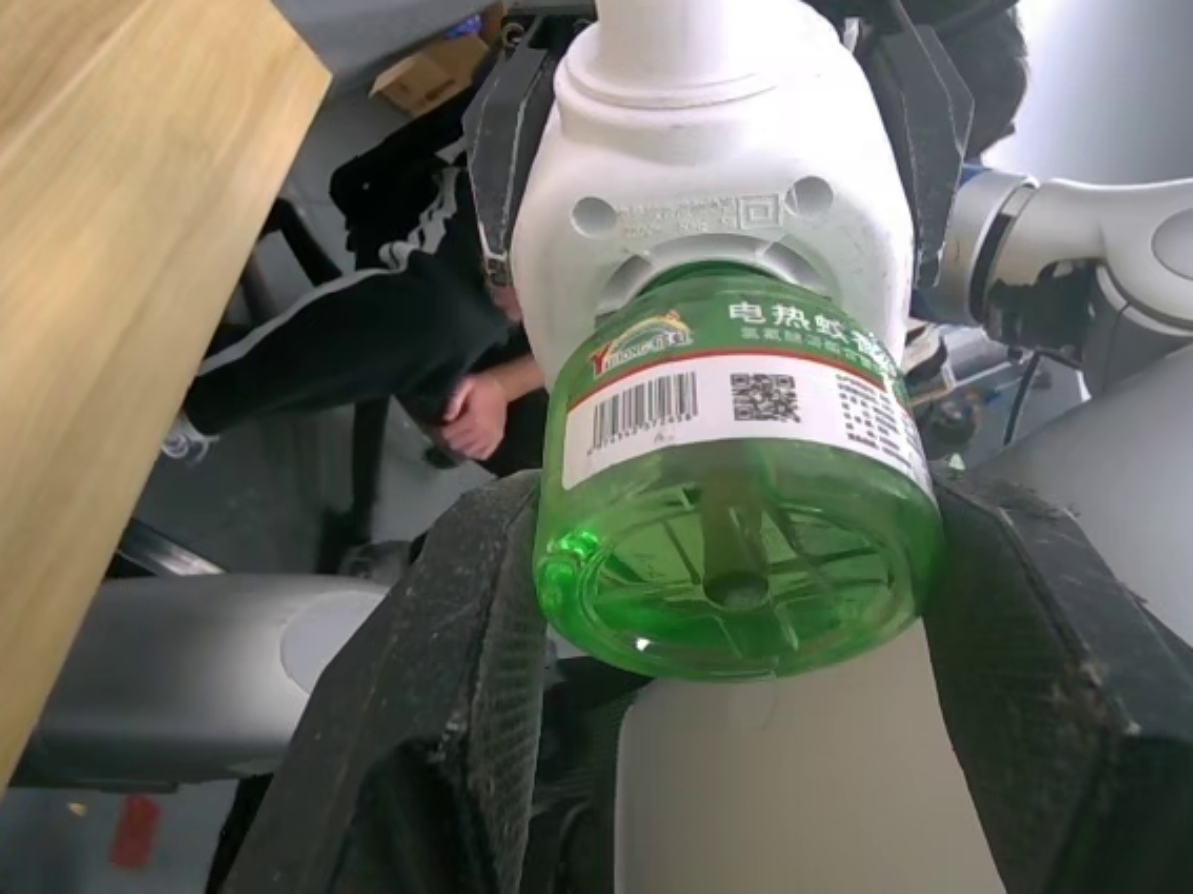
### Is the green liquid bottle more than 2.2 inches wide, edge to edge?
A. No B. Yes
A

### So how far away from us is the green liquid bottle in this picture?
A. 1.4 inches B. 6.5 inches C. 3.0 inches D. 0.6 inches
C

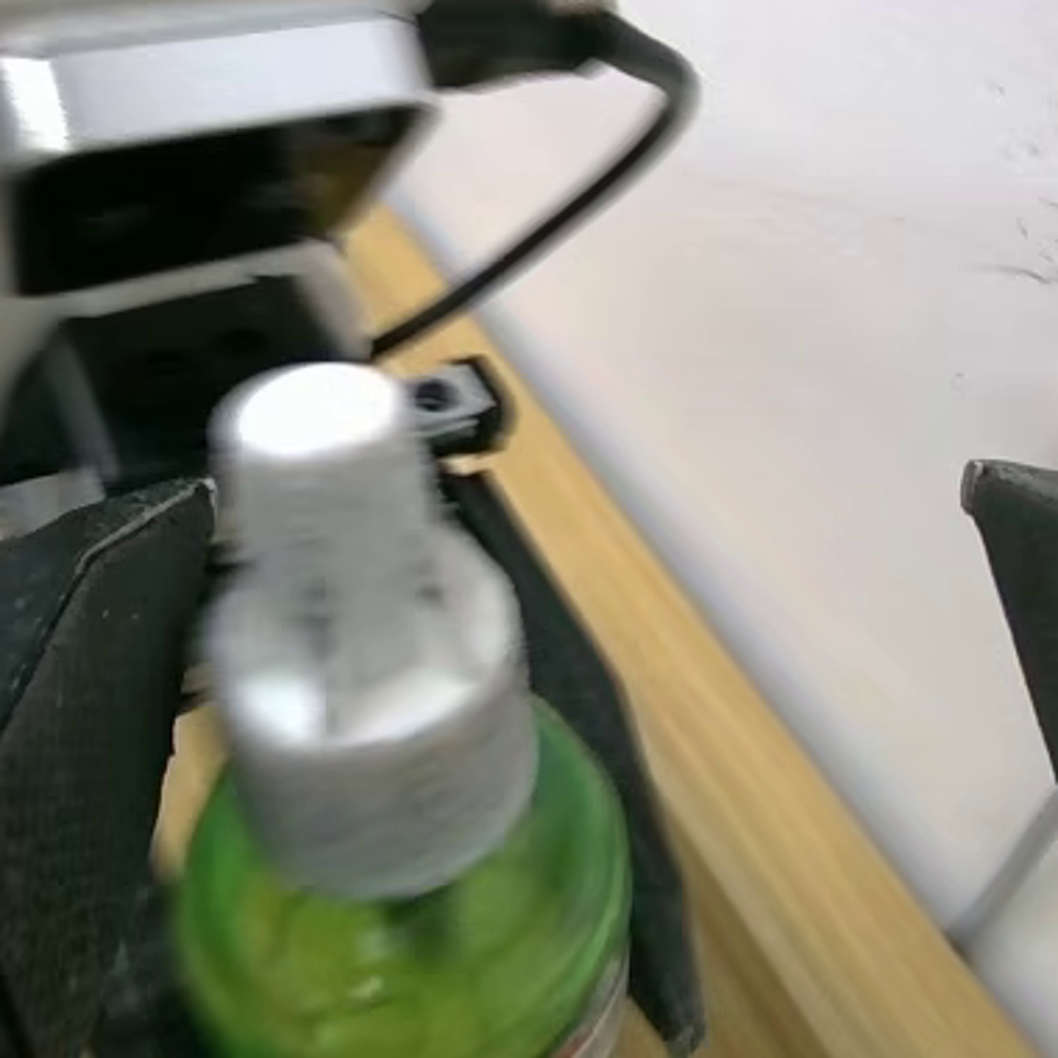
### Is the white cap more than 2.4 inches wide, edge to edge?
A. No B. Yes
A

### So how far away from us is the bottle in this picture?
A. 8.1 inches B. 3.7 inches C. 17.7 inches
B

